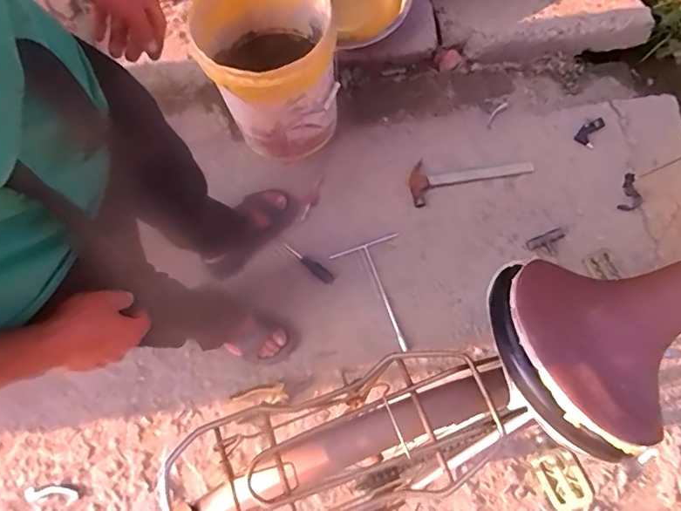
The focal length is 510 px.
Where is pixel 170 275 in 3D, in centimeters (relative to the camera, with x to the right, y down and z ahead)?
(-39.7, 4.6, 120.1)

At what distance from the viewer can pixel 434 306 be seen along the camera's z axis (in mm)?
1268

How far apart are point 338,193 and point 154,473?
82.4cm

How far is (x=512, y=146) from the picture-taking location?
136.5cm

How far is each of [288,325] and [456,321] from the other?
42.0 centimetres

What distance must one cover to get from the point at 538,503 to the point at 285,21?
4.262ft

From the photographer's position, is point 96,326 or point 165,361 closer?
point 96,326

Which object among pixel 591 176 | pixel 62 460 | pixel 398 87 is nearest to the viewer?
pixel 62 460

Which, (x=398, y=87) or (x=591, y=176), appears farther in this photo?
(x=398, y=87)

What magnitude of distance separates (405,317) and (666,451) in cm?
67.2

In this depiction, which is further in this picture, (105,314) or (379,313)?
(379,313)

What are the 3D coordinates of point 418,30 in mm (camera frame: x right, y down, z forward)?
(239, -685, 1530)

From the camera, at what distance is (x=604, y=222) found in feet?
4.276

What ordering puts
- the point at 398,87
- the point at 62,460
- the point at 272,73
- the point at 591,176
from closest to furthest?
the point at 272,73 < the point at 62,460 < the point at 591,176 < the point at 398,87

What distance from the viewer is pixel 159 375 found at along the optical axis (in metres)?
1.251

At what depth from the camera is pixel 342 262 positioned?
1321 millimetres

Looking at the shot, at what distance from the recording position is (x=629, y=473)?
1132 millimetres

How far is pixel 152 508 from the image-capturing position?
3.780 ft

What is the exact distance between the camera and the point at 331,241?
1.345 metres

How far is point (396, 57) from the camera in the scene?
1550 mm

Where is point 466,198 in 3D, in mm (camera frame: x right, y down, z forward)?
(338, -154, 1348)

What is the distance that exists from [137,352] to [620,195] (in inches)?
51.25

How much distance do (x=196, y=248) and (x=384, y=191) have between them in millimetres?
515
